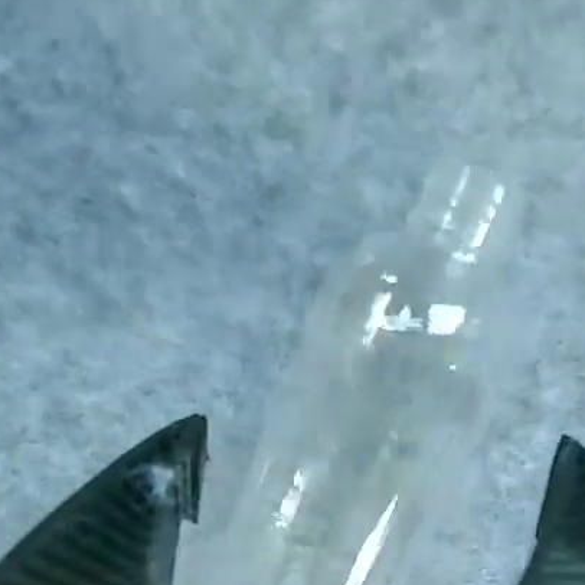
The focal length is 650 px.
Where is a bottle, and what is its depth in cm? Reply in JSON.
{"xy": [376, 412], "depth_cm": 16.3}
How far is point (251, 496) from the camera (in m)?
0.171
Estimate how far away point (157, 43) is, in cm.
13.3
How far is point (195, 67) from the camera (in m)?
0.135
